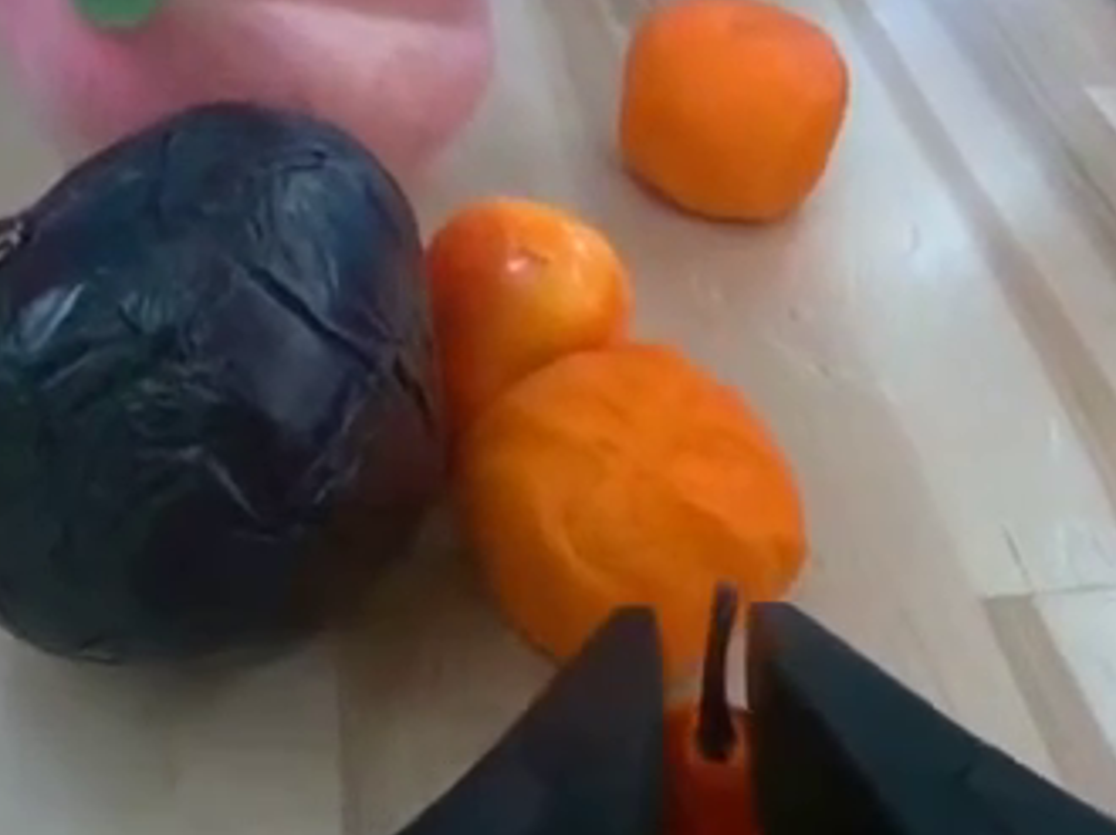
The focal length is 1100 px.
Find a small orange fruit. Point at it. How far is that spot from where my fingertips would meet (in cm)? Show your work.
Where the fingertips would meet: at (717, 656), depth: about 11.0 cm
Small orange fruit: at (732, 65), depth: about 19.4 cm
Forward = object depth - fingertip depth = 19.4 - 11.0 = 8.4 cm
Right of the fingertips: about 1.1 cm
Down from the fingertips: about -9.0 cm
Total distance = sqrt(forward^2 + right^2 + down^2) = sqrt(8.4^2 + 1.1^2 + (-9.0)^2) = 12.4 cm
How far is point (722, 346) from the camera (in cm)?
18.9
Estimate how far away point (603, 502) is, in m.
0.126
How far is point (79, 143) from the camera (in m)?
0.157
